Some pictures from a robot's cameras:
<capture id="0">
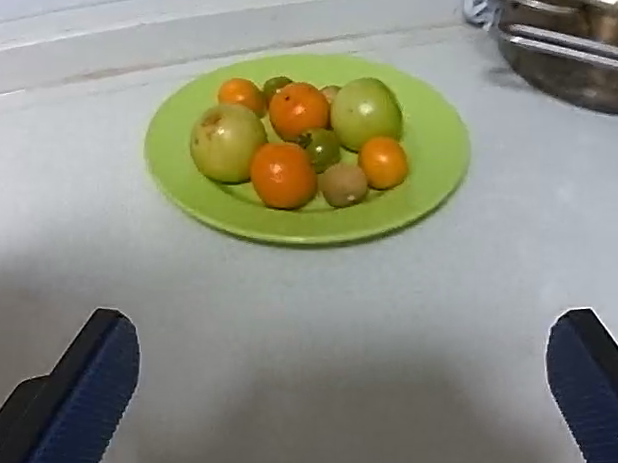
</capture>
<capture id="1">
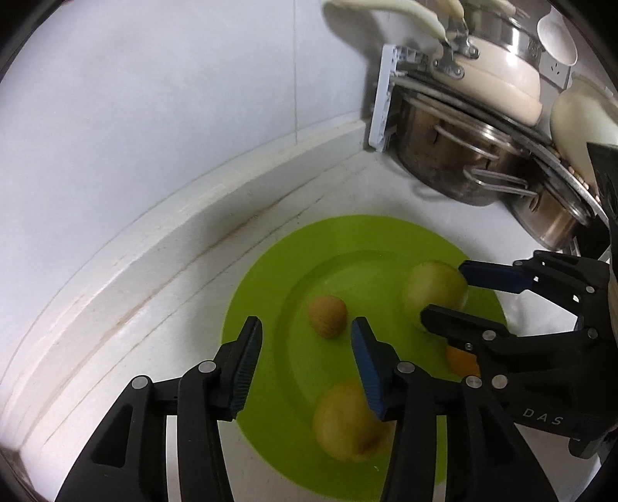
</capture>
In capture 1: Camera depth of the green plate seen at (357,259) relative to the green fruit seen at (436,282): farther.
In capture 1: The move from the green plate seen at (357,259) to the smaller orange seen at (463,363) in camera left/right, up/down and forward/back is 6.0 cm to the right, 6.8 cm down and 7.2 cm back.
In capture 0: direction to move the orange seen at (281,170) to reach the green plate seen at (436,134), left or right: right
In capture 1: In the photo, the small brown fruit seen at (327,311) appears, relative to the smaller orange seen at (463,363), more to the left.
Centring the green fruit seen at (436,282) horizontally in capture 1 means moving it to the left.
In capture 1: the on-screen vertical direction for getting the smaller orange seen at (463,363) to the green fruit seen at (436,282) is up
